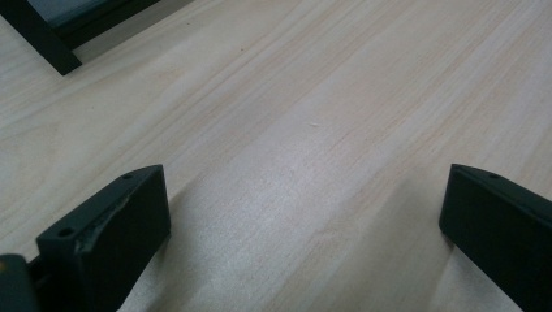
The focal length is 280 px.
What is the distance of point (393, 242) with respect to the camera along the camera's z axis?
126mm

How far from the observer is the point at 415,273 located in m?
0.120

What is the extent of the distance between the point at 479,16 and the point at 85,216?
0.833 feet

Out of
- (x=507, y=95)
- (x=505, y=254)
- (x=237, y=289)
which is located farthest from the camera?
(x=507, y=95)

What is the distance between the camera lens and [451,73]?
0.172 metres

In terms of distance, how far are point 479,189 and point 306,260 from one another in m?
0.072

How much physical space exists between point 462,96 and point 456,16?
0.074 meters

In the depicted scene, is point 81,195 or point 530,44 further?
point 530,44

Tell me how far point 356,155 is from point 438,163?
4.2 centimetres

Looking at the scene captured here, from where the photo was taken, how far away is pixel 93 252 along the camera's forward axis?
62mm

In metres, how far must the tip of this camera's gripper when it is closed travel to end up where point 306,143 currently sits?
0.040

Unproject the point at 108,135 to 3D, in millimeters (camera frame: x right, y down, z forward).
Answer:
(-94, -12, 158)

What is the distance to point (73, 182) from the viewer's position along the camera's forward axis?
0.135 meters

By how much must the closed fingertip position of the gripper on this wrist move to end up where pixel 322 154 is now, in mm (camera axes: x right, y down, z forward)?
(14, -9, 34)

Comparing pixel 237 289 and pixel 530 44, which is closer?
pixel 237 289

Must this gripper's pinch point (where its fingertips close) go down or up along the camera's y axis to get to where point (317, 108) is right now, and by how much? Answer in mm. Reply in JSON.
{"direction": "up", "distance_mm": 35}

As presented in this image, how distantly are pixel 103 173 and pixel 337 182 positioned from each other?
11.5cm

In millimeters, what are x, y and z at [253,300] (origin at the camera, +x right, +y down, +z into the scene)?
(-10, 60, 116)

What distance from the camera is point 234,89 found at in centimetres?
17.0

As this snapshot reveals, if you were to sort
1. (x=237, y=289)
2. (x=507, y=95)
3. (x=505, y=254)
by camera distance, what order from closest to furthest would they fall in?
1. (x=505, y=254)
2. (x=237, y=289)
3. (x=507, y=95)

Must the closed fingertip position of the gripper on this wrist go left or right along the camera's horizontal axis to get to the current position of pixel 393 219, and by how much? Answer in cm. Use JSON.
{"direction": "right", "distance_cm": 4.5}

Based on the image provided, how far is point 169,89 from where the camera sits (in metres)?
0.172

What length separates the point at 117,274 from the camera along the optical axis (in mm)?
71

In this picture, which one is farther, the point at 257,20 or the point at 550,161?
the point at 257,20

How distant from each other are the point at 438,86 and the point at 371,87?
0.040 meters

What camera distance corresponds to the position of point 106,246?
0.218ft

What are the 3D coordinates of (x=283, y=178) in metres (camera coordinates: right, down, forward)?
(0.003, 0.011, 0.142)
